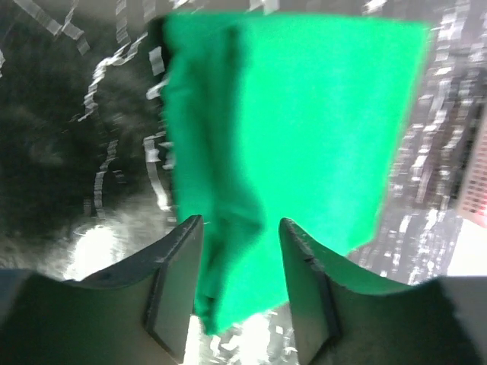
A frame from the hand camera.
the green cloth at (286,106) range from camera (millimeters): 163
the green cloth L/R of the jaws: right
